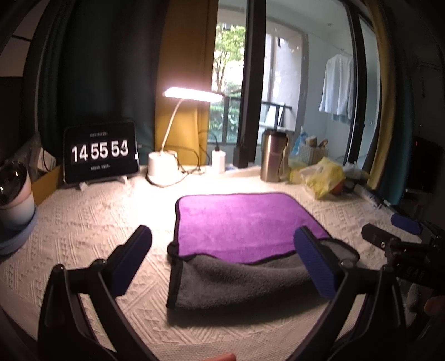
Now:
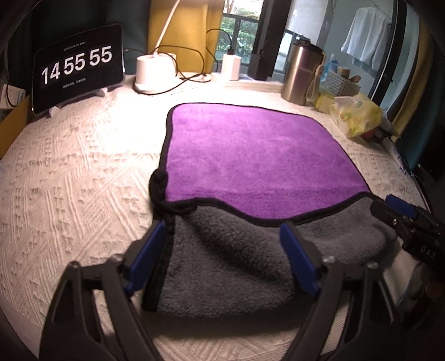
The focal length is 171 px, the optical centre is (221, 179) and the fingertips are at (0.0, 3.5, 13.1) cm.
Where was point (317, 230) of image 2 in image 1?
[273, 266]
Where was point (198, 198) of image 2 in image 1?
[197, 253]
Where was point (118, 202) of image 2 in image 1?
[149, 256]
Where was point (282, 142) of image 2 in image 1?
[253, 217]
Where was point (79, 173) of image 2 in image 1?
[119, 238]
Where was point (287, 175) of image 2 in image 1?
[255, 238]
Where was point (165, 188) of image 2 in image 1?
[177, 248]
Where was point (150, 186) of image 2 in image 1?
[168, 248]
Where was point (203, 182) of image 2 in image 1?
[200, 245]
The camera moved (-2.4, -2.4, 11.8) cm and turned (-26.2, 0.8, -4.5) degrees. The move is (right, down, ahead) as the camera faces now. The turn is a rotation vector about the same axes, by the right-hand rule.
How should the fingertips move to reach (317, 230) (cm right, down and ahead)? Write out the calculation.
Match in image 1: (273, 266)
Lens distortion: too large to triangulate
Depth ≈ 13.6 cm
Right of the camera ≈ 9.0 cm
Down from the camera ≈ 4.7 cm
From the fingertips = (right, down, depth) - fingertips = (9.0, 4.7, 13.6) - (0.0, 3.5, 13.1) = (9.0, 1.2, 0.5) cm
If I closed now, would that point be between the fingertips? no
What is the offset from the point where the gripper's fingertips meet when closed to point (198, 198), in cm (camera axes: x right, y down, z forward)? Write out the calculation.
Match in image 1: (197, 253)
Lens distortion: too large to triangulate
Depth ≈ 13.7 cm
Right of the camera = (x - centre x) × depth / focal length = (198 - 221) × 13.7 / 171 = -1.8 cm
Down from the camera = (y - centre y) × depth / focal length = (198 - 179) × 13.7 / 171 = 1.5 cm
From the fingertips = (right, down, depth) - fingertips = (-1.8, 1.5, 13.7) - (0.0, 3.5, 13.1) = (-1.8, -2.0, 0.6) cm
If I closed now, would that point be between the fingertips? maybe
